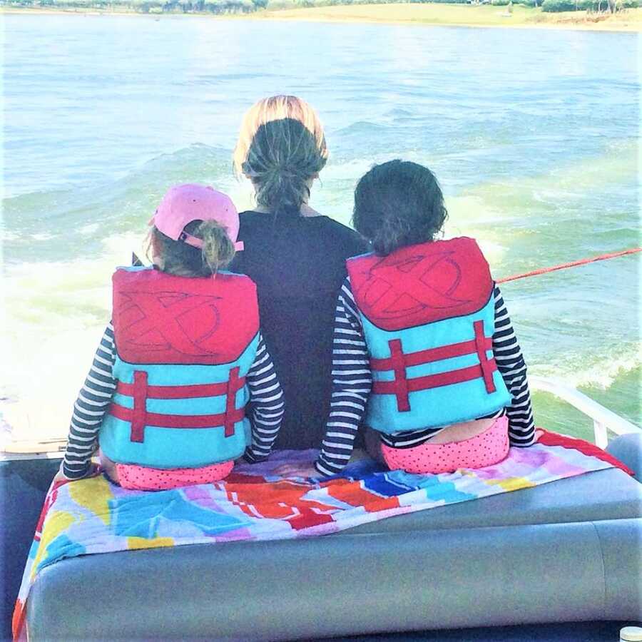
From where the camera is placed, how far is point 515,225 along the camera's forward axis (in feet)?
23.0

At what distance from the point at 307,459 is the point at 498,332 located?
0.38 metres

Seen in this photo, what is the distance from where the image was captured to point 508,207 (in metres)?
7.35

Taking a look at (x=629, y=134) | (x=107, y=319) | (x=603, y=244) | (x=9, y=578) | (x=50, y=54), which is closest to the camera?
(x=9, y=578)

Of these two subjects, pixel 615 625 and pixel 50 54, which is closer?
pixel 615 625

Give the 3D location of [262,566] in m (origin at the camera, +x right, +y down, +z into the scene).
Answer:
(-0.07, 0.31, 1.18)

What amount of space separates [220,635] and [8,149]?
8117mm

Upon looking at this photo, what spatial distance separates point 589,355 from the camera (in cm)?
545

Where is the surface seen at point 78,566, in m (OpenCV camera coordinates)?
(-0.30, 0.30, 1.16)

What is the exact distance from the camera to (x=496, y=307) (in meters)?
1.50

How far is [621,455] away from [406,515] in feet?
1.65

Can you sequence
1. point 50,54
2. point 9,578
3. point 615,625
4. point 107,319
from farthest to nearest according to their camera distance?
point 50,54
point 107,319
point 9,578
point 615,625

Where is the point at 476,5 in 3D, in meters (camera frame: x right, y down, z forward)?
(2.05, -4.17, 12.52)

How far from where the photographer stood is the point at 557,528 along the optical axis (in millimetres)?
1263

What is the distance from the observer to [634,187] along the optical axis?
8031 mm

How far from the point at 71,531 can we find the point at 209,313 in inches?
13.8

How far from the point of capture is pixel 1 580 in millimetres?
1503

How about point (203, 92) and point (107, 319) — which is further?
point (203, 92)

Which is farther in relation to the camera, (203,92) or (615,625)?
(203,92)

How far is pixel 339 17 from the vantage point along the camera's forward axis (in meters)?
12.3

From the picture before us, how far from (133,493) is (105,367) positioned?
7.3 inches

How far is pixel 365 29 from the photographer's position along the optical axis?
1285 cm

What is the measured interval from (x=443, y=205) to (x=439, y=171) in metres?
6.68
